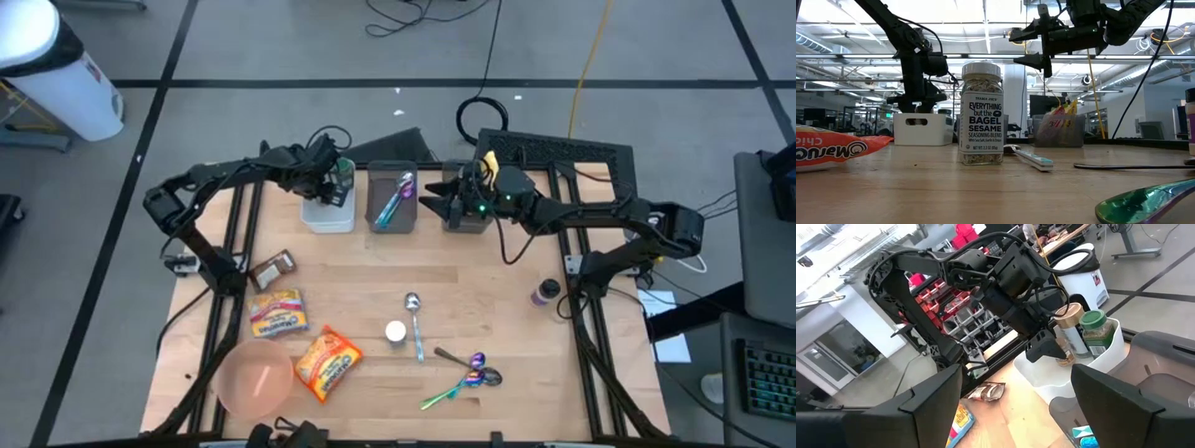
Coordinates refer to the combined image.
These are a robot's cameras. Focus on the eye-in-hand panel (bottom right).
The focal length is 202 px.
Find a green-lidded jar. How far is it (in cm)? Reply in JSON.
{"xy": [1097, 332], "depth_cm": 35.1}
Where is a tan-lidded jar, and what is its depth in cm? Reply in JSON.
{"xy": [1069, 331], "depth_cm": 41.0}
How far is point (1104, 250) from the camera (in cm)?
330.2
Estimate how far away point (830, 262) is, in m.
3.704
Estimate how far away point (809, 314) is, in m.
4.421
